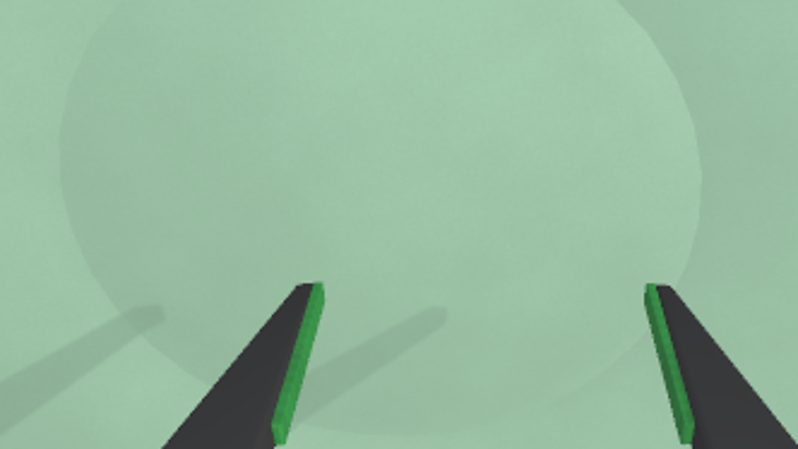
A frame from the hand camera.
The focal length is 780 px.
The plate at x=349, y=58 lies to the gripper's left.
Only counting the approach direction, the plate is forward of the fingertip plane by 2.6 centimeters.
